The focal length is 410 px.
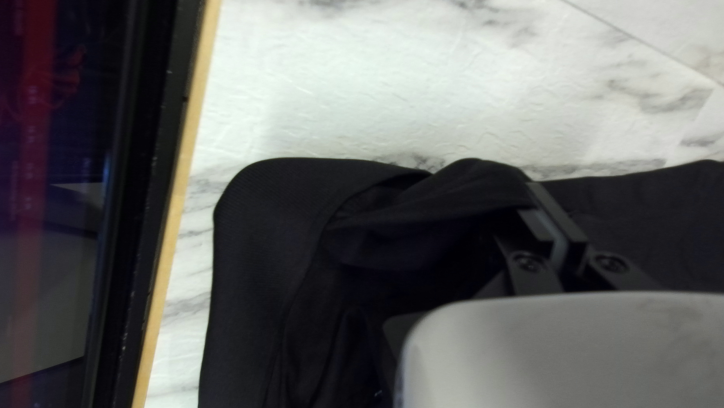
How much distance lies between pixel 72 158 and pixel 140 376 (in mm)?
131

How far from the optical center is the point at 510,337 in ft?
0.231

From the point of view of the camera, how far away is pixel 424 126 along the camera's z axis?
21.2 centimetres

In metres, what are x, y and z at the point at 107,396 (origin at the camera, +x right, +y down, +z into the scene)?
(-0.142, 0.108, 0.227)

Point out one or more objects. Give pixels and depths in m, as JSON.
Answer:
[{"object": "screen", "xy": [37, 185], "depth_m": 0.163}, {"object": "t-shirt", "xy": [256, 224], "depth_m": 0.174}]

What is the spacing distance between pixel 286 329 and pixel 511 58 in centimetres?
17.7

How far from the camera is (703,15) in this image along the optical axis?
0.244m

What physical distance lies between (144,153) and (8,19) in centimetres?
6.2

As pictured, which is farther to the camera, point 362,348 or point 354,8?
point 362,348

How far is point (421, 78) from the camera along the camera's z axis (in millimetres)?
199

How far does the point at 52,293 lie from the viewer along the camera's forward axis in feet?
0.612

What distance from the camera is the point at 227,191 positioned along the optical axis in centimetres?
17.8

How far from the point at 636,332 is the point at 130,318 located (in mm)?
218

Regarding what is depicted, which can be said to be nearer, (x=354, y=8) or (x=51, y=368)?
(x=354, y=8)

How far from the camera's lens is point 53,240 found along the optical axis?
176 millimetres

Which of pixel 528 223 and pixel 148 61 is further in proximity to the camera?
pixel 148 61

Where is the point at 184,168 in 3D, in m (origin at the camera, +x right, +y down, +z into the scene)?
(-0.079, -0.016, 0.180)

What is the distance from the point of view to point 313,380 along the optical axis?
228 millimetres
